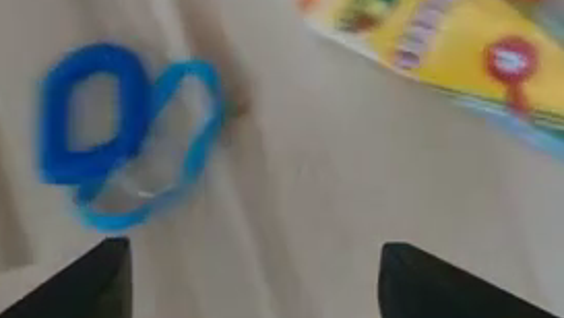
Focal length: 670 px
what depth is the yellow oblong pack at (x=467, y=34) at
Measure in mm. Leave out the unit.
215
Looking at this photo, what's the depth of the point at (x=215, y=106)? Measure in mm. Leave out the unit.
240
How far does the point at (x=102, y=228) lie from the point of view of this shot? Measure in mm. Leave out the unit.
252
